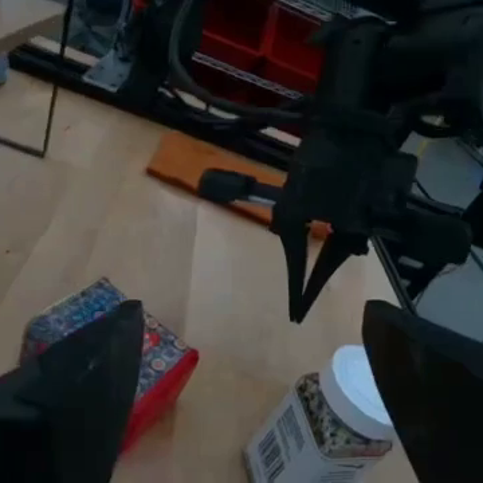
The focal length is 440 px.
Should the hand be moved left or right to match up with the white lid @ (349, 388)? Tell me briefly.
=> That's right.
How far forward until the jaws are level with the white lid @ (349, 388), in cm? Tell me briefly.
=> Around 6.7 cm forward.
What's the vertical misalignment between the gripper heading and the white lid @ (349, 388), seen in the wrist cam, in cm? Tell me briefly.
=> Move 7.4 cm down.
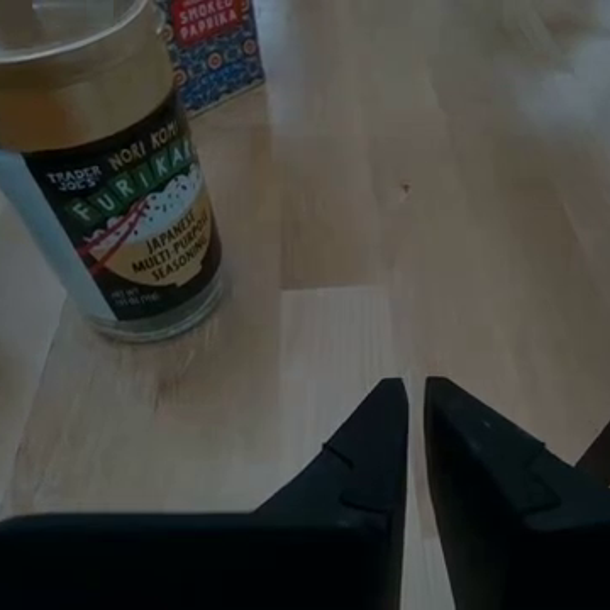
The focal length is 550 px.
Should the hand be moved left or right to match up with the tan-lidded jar @ (46, 70)? Tell me briefly.
=> That's left.
How far forward until the jaws are level with the tan-lidded jar @ (46, 70), in cm? Tell me briefly.
=> Around 4.5 cm forward.
What's the vertical misalignment between the gripper heading and the tan-lidded jar @ (46, 70), seen in the wrist cam, in cm? Tell me briefly.
=> Move 6.3 cm up.
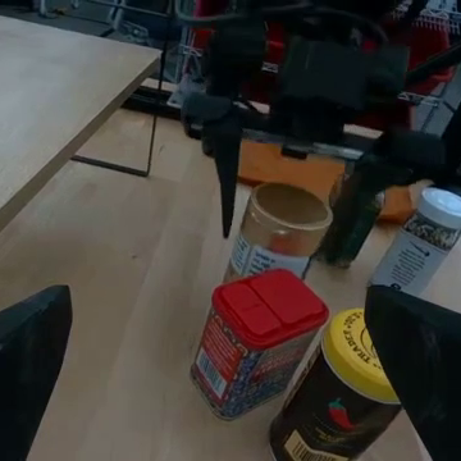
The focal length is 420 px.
Should the hand be moved left or right to match up with the white-lidded spice jar @ (427, 238)? Tell me briefly.
=> That's right.
How far forward until the jaws are level with the white-lidded spice jar @ (427, 238), in cm? Tell me briefly.
=> Around 22.8 cm forward.
What's the vertical misalignment between the gripper heading and the yellow-lidded jar @ (341, 409), seen in the wrist cam, in cm? Tell me briefly.
=> Move 9.5 cm down.
